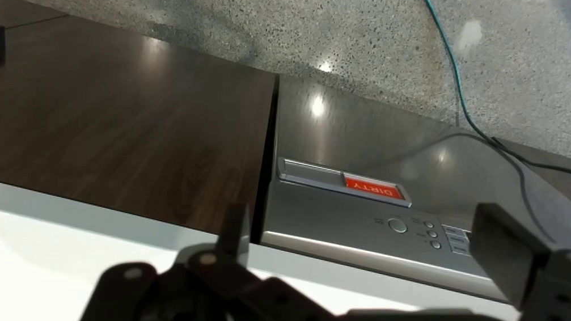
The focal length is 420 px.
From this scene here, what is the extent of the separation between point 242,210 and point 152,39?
1016 millimetres

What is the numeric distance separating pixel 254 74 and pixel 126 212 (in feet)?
2.235

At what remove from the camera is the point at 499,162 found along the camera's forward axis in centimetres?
90.7

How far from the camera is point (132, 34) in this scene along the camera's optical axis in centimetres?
104.5

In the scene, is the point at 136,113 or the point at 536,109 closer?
the point at 136,113

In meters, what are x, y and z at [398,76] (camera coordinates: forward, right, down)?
(1.162, 0.311, -0.231)

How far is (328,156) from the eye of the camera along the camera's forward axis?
621mm

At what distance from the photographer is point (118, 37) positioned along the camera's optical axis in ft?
3.197

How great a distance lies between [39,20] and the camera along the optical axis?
91.7cm

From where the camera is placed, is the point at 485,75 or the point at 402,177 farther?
the point at 485,75

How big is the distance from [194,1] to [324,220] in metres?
0.835

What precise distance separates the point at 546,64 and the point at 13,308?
1.281 meters

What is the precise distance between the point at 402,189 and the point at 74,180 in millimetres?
401

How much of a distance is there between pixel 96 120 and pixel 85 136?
53mm

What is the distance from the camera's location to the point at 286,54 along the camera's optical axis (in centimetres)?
113.8

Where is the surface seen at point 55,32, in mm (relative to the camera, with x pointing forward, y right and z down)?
(868, -477, -264)

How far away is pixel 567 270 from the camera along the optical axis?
0.110m

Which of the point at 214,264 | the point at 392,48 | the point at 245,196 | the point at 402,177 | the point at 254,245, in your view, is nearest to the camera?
the point at 214,264

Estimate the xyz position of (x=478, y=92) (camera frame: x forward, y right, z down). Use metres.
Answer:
(1.176, 0.538, -0.188)

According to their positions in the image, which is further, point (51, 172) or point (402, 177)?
point (402, 177)

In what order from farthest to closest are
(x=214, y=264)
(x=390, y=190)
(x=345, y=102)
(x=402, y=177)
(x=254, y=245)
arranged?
(x=345, y=102) → (x=402, y=177) → (x=390, y=190) → (x=254, y=245) → (x=214, y=264)

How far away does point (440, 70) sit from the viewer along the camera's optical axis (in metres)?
1.151

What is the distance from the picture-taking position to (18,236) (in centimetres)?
35.9
